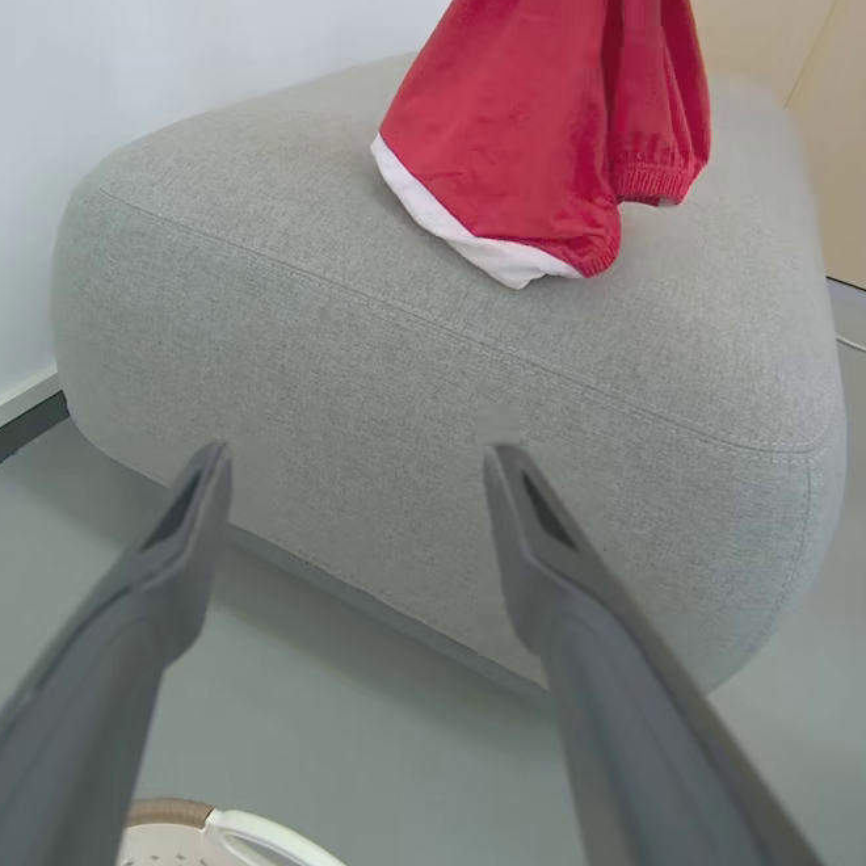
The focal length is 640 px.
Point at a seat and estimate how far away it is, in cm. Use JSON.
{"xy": [432, 337], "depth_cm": 35.7}
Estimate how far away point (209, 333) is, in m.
0.398
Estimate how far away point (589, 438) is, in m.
0.342
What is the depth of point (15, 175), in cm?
51.3
